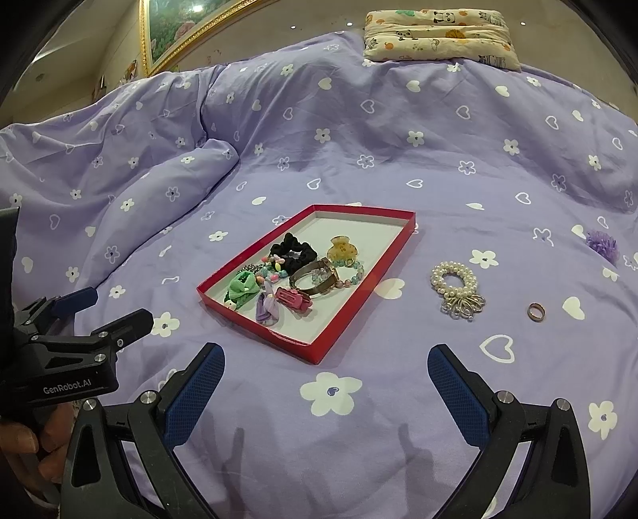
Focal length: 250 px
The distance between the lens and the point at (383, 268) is 0.296 metres.
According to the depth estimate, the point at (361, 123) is 0.530 metres from the camera.
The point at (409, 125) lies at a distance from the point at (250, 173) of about 0.490 metres.
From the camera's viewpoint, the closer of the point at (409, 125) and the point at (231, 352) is the point at (231, 352).
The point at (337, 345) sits 0.226 metres from the camera.
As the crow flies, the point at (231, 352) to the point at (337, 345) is 0.105 metres.
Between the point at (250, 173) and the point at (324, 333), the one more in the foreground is the point at (324, 333).
